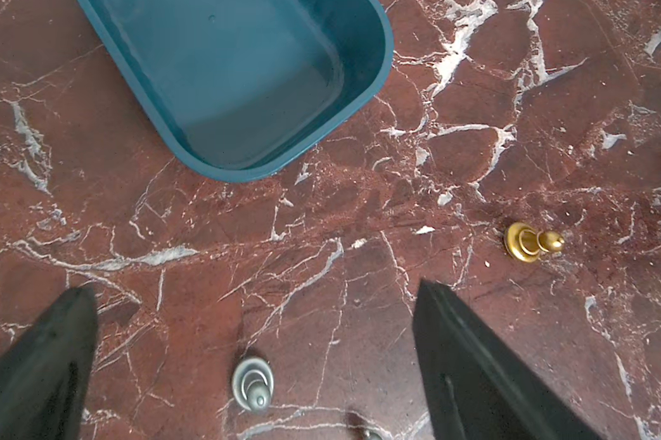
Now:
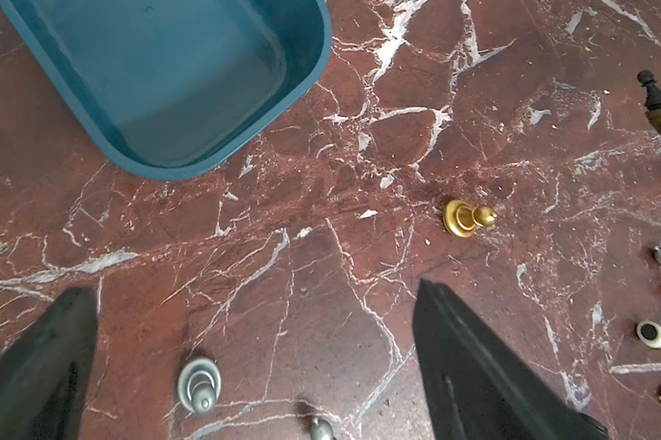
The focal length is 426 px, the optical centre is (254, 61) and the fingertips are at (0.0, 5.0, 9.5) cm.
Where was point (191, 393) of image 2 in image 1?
[245, 390]
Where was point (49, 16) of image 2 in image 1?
[120, 21]
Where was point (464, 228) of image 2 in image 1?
[528, 253]
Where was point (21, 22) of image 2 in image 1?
[101, 25]
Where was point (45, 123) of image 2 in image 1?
[116, 121]
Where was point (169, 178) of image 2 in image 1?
[228, 180]
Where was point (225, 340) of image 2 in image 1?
[278, 342]
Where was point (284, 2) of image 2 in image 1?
[344, 14]
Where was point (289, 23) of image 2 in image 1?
[348, 35]
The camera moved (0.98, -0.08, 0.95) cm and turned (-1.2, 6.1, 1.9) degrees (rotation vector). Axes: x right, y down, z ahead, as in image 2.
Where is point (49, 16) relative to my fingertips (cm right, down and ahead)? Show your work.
Same point in image 1: (120, 21)
Lens distortion: small, but non-square pixels can throw off triangulation
Estimated depth ≈ 30.4 cm
Right of the camera ≈ -14.7 cm
Down from the camera ≈ -3.0 cm
From the fingertips = (right, down, depth) − fingertips = (-14.7, -3.0, 30.4) − (0.0, 5.0, 9.5) = (-14.7, -8.0, 20.9) cm
Between the fingers? no
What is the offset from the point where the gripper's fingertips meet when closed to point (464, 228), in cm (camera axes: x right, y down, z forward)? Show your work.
Same point in image 1: (528, 253)
Lens distortion: small
Corrected for the turn = (528, 253) rotated by (1.2, -6.1, -1.9) degrees = (471, 224)
Shift in x = 471 − 464 = 7 px, too small to triangulate
Estimated depth ≈ 30.4 cm
Right of the camera ≈ 15.0 cm
Down from the camera ≈ 11.2 cm
From the fingertips = (right, down, depth) − fingertips = (15.0, 11.2, 30.4) − (0.0, 5.0, 9.5) = (15.0, 6.2, 20.9) cm
Between the fingers? no
